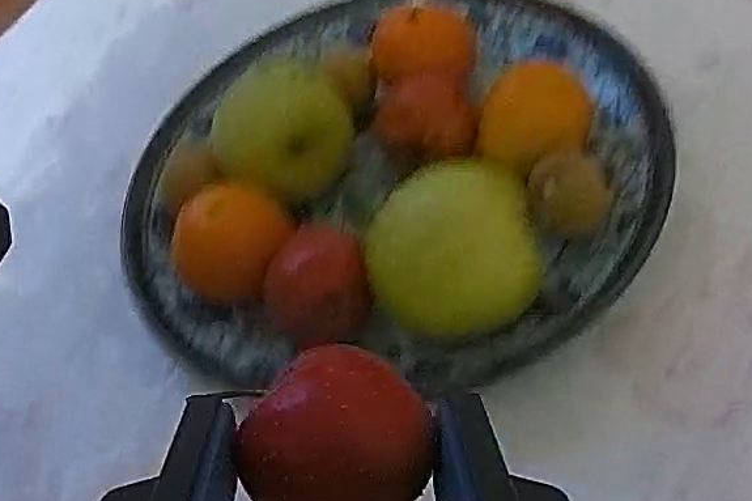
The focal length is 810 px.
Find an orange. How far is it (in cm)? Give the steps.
Position in the image: (232, 226)
Edge pixels: (197, 295), (254, 187)
Size in the image = √((254 - 197)² + (295 - 187)²) = 122 px
Physical size ≈ 3.5 cm
Depth = focal length × physical size / size in the image = 810 × 3.5 / 122 = 23.2 cm
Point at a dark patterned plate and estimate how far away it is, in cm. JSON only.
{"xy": [232, 345], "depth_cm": 22.5}
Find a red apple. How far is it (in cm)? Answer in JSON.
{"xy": [334, 451], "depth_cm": 10.7}
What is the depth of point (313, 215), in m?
0.258
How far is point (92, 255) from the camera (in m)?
0.280
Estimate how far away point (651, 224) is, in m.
0.204
